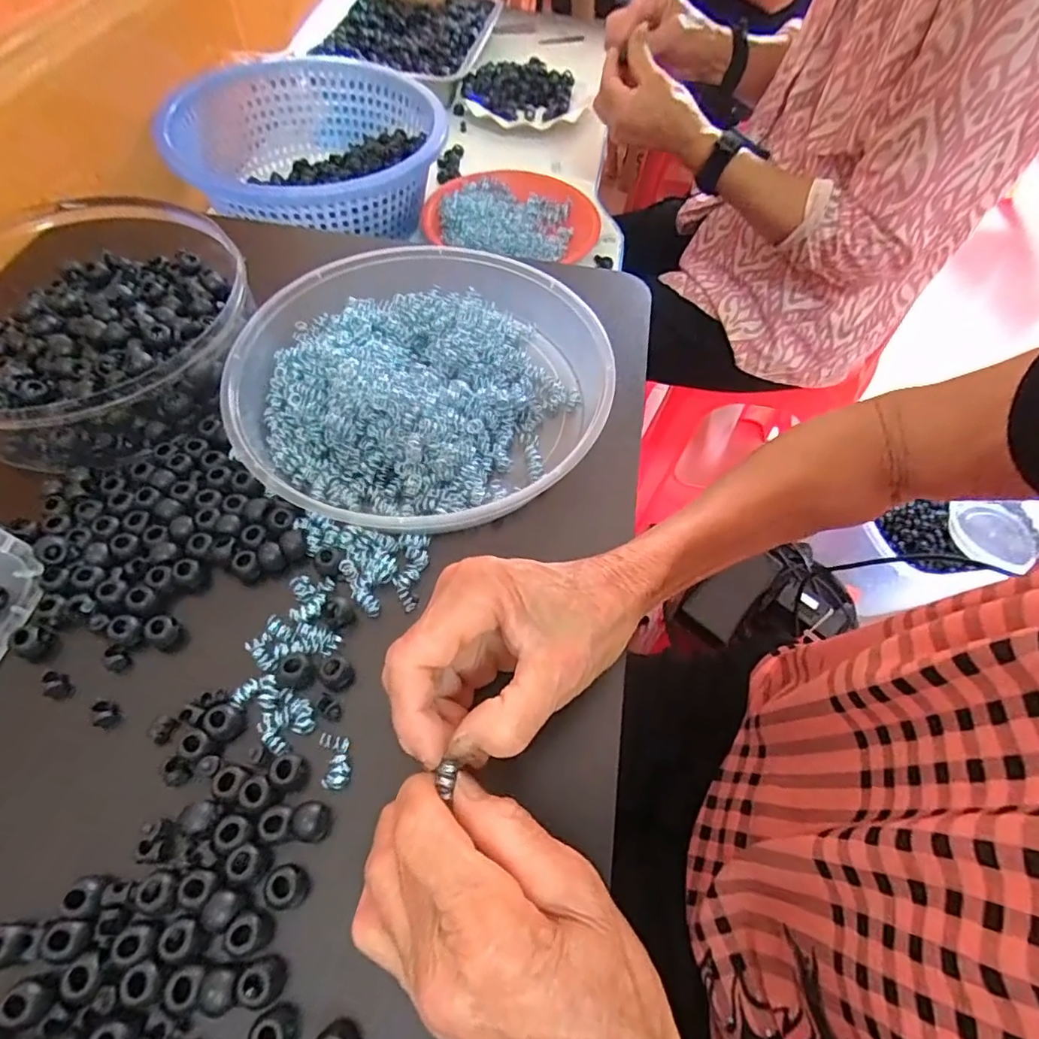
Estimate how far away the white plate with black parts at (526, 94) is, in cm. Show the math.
Endpoints: (459, 92), (592, 99)
Real size: about 19.2 cm
Size in the image = sqrt((592 - 459)^2 + (99 - 92)^2) = 133 px
Focal length: about 560 px
Distance from the camera = focal length * real size / size in the image = 560 * 19.2 / 133 = 80.8 cm
